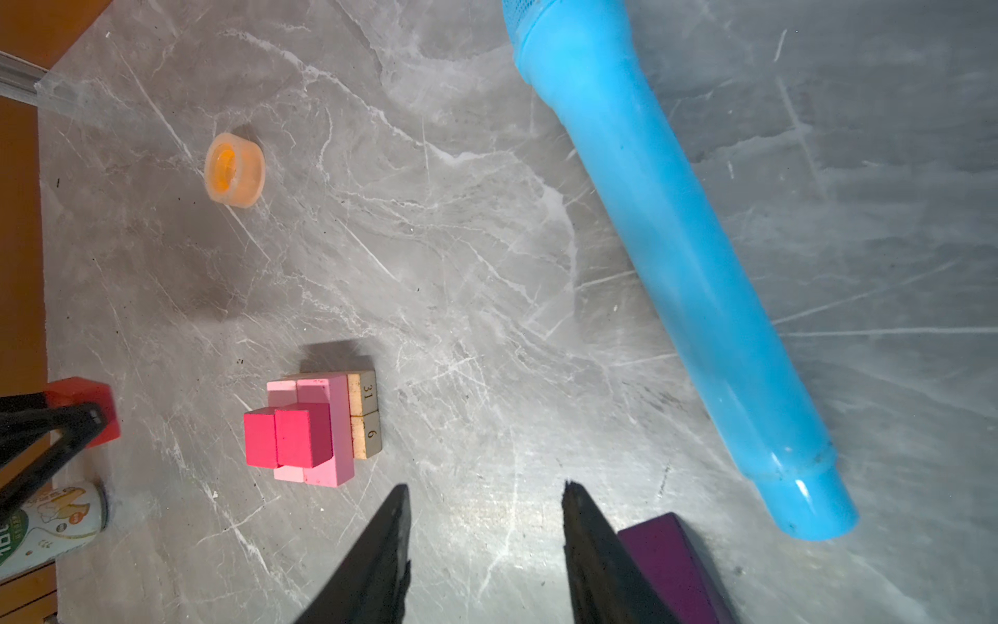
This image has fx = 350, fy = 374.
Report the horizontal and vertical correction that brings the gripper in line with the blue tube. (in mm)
Right 35 millimetres; up 109 millimetres.
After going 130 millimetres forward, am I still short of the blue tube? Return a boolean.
False
